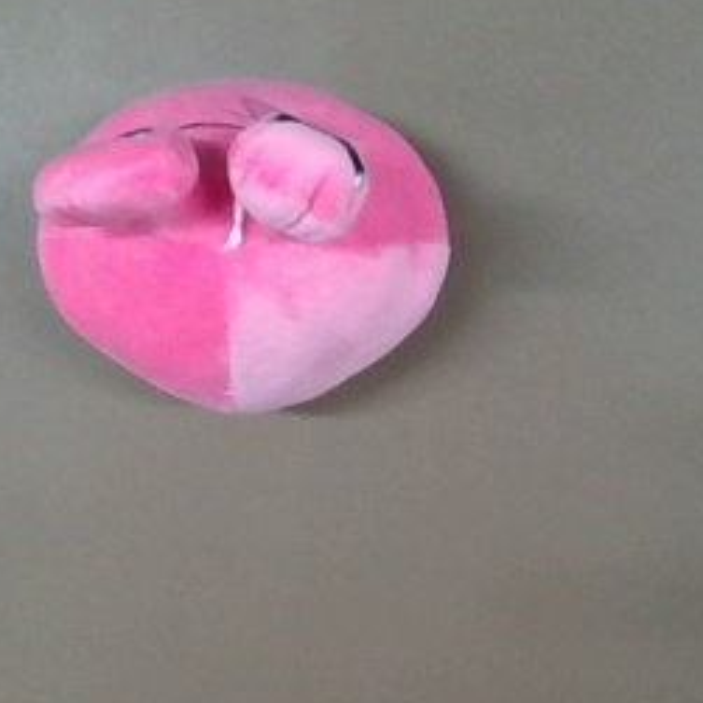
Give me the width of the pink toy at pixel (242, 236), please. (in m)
It's about 0.17 meters across.
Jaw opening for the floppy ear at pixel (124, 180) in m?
Something like 0.03 meters.
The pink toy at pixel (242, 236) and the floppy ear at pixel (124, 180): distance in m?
The distance is about 0.06 meters.
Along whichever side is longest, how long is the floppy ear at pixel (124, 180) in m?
Roughly 0.06 meters.
